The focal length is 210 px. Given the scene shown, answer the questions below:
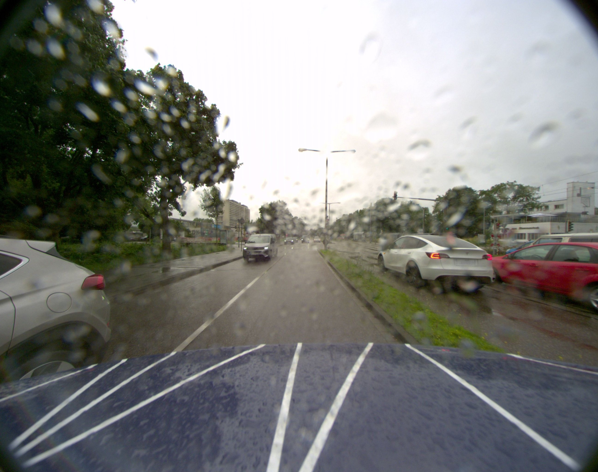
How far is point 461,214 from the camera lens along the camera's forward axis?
66499 millimetres

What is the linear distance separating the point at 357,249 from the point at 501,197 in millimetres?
65574

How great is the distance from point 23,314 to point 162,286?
6.25 m

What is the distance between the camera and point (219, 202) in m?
21.1

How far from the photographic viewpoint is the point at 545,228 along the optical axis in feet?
154

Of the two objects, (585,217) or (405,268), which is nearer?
(405,268)

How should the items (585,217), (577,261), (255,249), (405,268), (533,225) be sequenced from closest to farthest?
(577,261)
(405,268)
(255,249)
(533,225)
(585,217)

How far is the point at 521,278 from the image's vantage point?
5.88 metres

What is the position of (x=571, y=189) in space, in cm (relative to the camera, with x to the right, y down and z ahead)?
(7871, -1416, 6102)

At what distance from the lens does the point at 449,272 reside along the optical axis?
5191mm

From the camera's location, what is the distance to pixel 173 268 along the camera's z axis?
34.1ft

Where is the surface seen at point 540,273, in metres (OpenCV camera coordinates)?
(6.21, 0.91, 5.43)

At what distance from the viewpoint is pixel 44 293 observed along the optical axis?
1751 millimetres

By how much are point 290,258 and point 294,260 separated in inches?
55.6

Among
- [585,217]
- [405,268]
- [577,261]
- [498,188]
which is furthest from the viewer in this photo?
[498,188]

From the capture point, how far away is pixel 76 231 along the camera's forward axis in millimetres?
27772

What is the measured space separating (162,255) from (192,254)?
7.69 ft

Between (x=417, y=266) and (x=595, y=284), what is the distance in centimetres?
327

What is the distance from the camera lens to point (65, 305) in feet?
6.02

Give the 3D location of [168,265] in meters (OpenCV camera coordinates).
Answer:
(-7.35, 1.50, 11.68)

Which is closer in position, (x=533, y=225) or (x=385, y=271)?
(x=385, y=271)

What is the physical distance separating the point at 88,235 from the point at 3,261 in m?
35.5
